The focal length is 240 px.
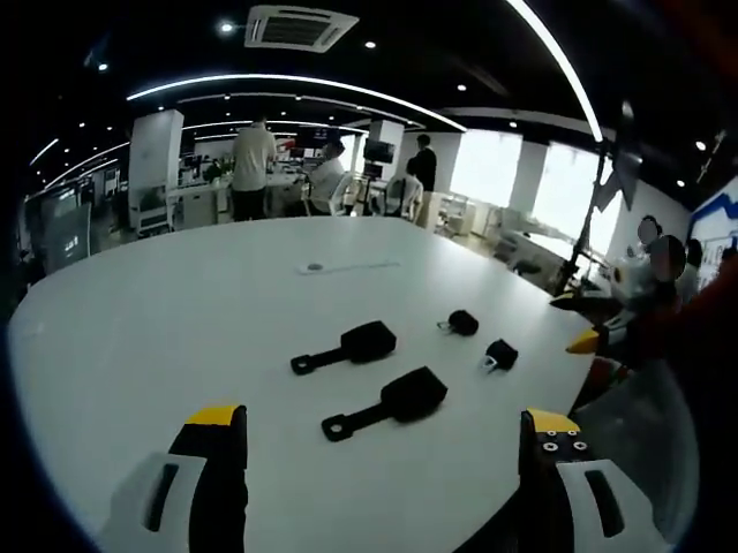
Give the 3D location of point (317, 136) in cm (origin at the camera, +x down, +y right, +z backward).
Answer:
(-214.5, -86.0, -272.2)

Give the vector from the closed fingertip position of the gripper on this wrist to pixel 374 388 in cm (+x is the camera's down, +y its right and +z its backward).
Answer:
(6.2, -1.2, -18.0)

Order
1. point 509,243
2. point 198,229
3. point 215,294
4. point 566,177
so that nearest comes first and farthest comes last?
point 215,294 < point 198,229 < point 509,243 < point 566,177

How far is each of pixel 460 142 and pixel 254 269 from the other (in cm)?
544.5

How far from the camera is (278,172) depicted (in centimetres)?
300.4

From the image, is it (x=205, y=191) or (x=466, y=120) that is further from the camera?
(x=466, y=120)

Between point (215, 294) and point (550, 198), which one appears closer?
point (215, 294)

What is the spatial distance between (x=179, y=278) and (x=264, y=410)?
42.8 centimetres

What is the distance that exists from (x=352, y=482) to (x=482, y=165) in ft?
17.317

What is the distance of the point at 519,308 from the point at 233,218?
9.806ft

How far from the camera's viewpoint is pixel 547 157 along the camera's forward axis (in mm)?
3016

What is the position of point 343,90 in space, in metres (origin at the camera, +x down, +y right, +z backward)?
(-4.011, -0.749, -3.497)

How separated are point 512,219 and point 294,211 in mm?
2606

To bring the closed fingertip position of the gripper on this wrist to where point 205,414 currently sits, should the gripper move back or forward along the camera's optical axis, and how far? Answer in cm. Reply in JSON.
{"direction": "back", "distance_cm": 3.9}

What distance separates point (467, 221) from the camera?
418.7cm

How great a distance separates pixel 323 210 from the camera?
99.81 inches

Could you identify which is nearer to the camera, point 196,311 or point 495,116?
point 196,311

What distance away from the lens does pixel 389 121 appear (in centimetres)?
475.0

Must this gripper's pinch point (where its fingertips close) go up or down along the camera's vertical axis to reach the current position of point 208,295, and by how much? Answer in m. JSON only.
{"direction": "up", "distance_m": 0.057}

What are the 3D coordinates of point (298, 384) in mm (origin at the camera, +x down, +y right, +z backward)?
(112, -104, -280)

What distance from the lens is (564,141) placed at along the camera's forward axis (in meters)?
2.632

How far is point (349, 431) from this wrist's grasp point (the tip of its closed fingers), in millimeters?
156

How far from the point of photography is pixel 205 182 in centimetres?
242.8

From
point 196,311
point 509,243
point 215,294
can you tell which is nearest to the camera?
point 196,311

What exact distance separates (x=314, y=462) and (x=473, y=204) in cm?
475.6

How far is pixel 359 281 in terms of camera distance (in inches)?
21.46

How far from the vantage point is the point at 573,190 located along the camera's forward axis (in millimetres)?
2801
